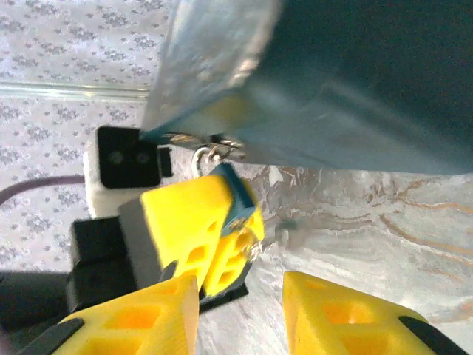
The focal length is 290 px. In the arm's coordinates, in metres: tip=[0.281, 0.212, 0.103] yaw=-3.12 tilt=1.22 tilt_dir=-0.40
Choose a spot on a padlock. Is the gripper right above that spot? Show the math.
Padlock: at (243, 200)
Going straight down, the gripper lands at: (427, 251)
Gap right in the picture ≈ -0.023 m
Gap up in the picture ≈ 0.025 m
Picture right, in the arm's axes = (cos(yaw), sin(yaw)) = (cos(-3.12), sin(-3.12)) = (-1.000, -0.022)
Picture up, in the arm's axes = (-sin(yaw), cos(yaw)) = (0.022, -1.000)
Move = gap right * picture right + gap up * picture up = -0.023 * (-1.000, -0.022) + 0.025 * (0.022, -1.000) = (0.024, -0.024) m
New position = tip + move = (0.281, 0.212) + (0.024, -0.024) = (0.305, 0.188) m
Length of the move = sqrt(0.024^2 + (-0.024)^2) = 0.034 m
Lined up (within 0.02 m)? 0.034 >= 0.02, so no
